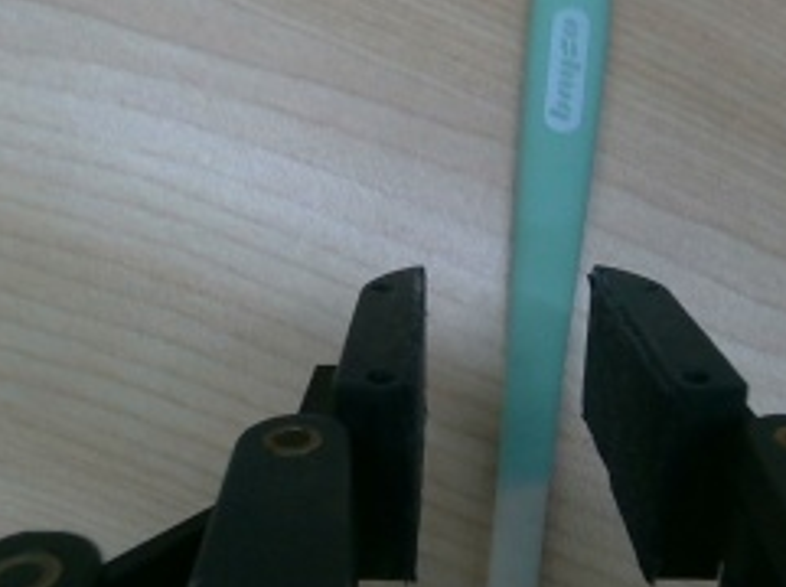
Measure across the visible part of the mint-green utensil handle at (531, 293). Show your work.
Actual span ≈ 1.2 cm
Opposite edges: (506, 291), (571, 297)
Apparent span = √((571 − 506)² + (297 − 291)²) = 65 px
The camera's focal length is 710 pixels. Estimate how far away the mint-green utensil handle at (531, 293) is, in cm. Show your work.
Depth = focal length × actual span / apparent span = 710 × 1.2 / 65 = 13.1 cm
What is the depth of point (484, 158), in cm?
13.9
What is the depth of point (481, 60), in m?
0.14
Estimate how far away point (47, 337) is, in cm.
13.3
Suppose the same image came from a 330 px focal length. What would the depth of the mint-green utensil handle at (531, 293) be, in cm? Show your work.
Depth = focal length × actual span / apparent span = 330 × 1.2 / 65 = 6.1 cm
